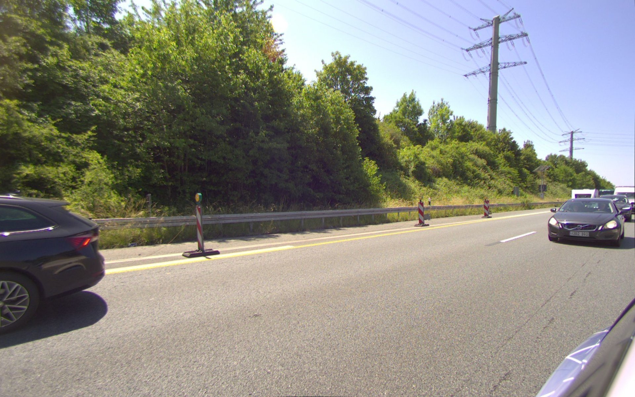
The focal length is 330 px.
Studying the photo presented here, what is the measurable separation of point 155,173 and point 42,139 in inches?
163

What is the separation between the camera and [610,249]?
9.03 m

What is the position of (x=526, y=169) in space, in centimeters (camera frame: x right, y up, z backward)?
(4182, 479, -6429)

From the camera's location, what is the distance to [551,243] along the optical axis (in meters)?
10.1

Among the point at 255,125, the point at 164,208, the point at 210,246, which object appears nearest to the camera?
the point at 210,246

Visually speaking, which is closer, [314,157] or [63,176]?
[63,176]

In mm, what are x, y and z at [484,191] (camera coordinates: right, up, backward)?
(19835, 413, -38048)

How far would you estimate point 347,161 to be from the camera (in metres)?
20.0

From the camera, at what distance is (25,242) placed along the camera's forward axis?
3.62 metres

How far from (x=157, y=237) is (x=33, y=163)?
16.1ft

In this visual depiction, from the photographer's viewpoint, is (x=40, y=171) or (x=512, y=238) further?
(x=512, y=238)

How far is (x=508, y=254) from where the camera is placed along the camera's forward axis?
328 inches

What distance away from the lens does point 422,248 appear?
30.3 ft

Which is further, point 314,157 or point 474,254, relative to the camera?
point 314,157

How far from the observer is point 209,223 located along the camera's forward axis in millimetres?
11790

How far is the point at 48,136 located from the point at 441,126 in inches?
1849

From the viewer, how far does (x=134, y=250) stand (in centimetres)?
878

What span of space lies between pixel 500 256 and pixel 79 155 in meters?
13.6

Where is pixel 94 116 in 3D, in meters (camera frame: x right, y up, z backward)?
(-8.53, 2.95, -12.82)

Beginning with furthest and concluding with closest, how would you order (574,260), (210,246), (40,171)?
(40,171) → (210,246) → (574,260)

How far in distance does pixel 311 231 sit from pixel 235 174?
4848 mm

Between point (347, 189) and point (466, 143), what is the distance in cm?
4123

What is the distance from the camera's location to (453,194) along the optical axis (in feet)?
106
